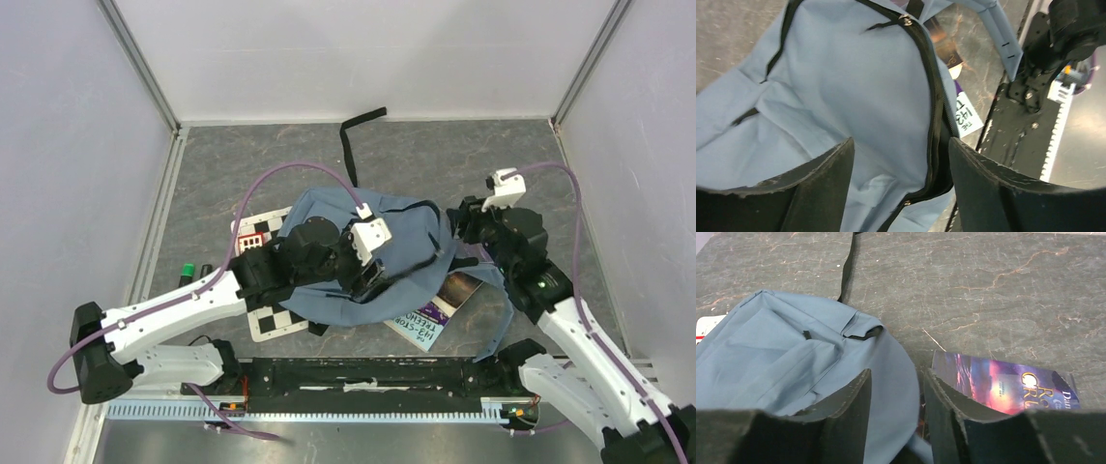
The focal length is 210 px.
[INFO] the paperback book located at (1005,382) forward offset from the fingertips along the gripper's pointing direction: 8 cm
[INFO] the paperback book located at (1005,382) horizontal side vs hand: Right
